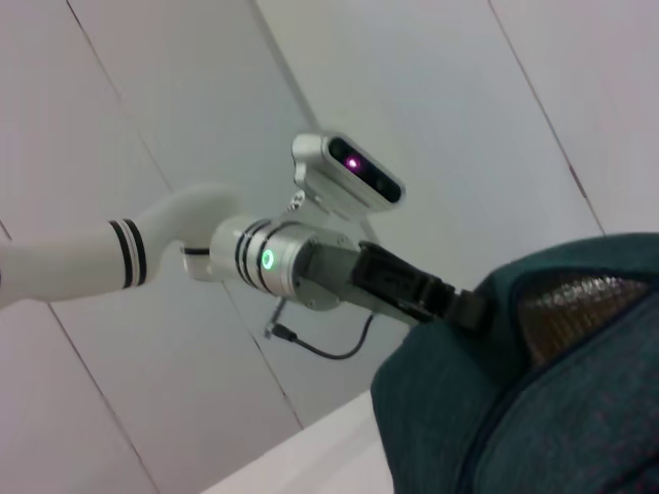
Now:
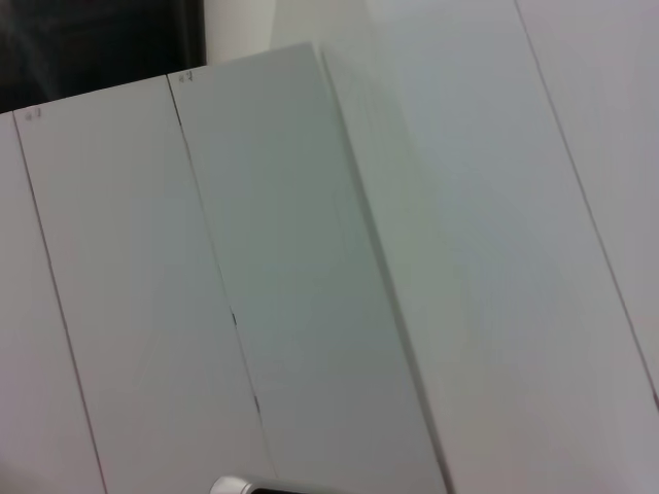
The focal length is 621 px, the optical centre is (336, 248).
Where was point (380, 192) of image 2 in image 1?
[293, 42]
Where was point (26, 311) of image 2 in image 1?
out of view
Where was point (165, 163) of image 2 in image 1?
[65, 51]
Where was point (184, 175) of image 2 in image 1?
[89, 61]
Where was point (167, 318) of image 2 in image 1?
[110, 210]
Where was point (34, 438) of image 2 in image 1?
[11, 348]
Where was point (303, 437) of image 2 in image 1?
[268, 294]
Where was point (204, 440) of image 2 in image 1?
[176, 316]
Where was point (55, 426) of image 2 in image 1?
[27, 332]
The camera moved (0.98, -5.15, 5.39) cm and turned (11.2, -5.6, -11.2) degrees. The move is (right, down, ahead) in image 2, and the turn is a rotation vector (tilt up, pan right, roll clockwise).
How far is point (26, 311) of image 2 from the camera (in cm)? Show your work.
Match in image 1: out of view, so can't triangulate
Depth: about 144.2 cm
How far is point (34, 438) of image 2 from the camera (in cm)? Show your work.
Match in image 1: (11, 348)
Lens distortion: small
Corrected for the turn = (11, 348) rotated by (-11.2, 5.6, 11.2) degrees = (49, 409)
Shift in y = 409 - 438 = -29 px
Pixels from centre = 409 - 248 = 161 px
Depth = (focal length * move down - pixels from centre * move ahead) / shift = (621 * (-5.15) - 161 * 5.39) / (-29) = (-3198.15 - 867.79) / (-29) = -4065.94 / (-29) = 140.2 cm
